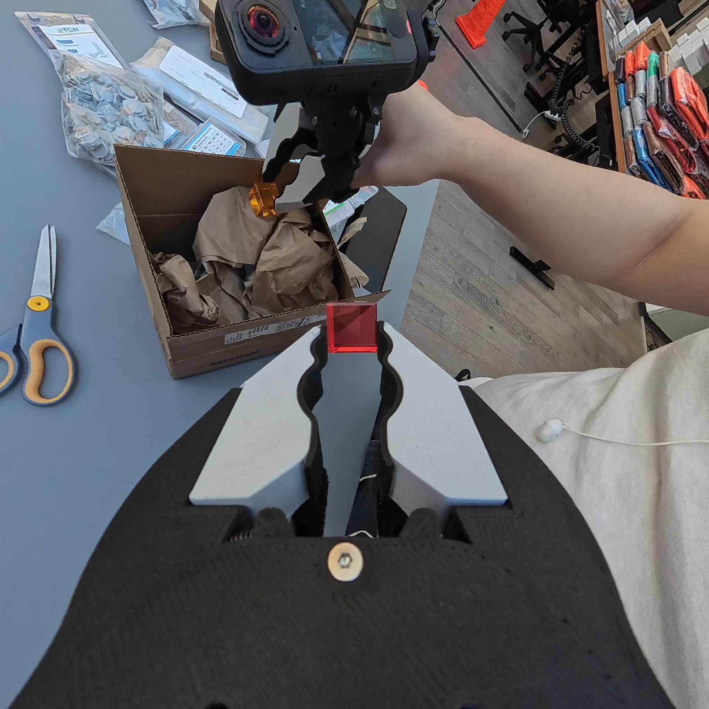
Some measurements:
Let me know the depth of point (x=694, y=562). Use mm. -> 174
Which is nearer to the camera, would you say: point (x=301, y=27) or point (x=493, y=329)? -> point (x=301, y=27)
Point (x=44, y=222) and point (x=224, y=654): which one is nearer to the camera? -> point (x=224, y=654)
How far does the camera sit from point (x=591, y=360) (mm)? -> 2628
